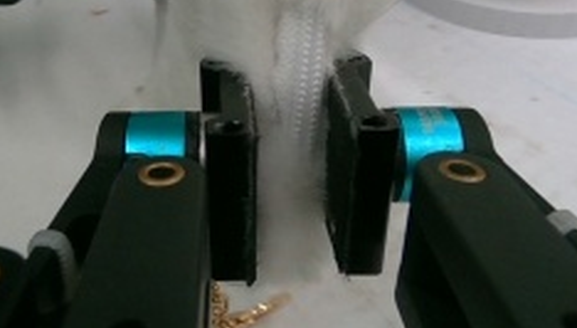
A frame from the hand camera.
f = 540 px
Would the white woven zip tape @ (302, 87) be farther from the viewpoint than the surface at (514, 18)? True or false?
false
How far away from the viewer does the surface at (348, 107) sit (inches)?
3.6 inches
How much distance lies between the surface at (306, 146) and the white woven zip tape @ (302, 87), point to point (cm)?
1.1 centimeters
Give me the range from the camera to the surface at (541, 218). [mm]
69 millimeters
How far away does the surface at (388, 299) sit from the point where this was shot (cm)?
19.5 centimeters
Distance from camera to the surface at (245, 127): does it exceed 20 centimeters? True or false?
false
